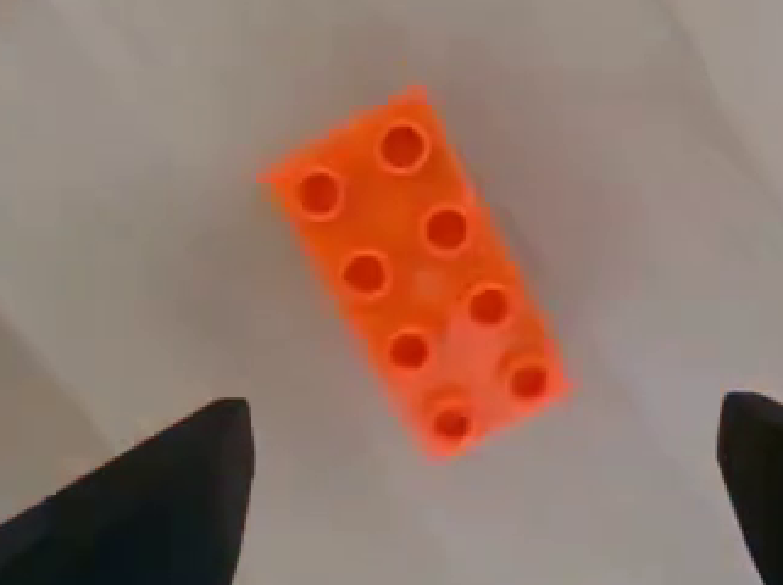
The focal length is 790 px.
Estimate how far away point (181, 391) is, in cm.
16.2
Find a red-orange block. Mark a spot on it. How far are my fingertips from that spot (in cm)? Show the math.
Where the fingertips would meet: pixel (480, 436), depth ~ 10.9 cm
Red-orange block: pixel (371, 188), depth ~ 12.5 cm
Ahead = object depth - fingertip depth = 12.5 - 10.9 = 1.6 cm
Right of the fingertips ~ -1.6 cm
Down from the fingertips ~ -3.7 cm
Total distance = sqrt(ahead**2 + right**2 + down**2) = sqrt(1.6**2 + (-1.6)**2 + (-3.7)**2) = 4.3 cm
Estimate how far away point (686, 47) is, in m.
0.16
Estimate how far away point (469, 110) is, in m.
0.15
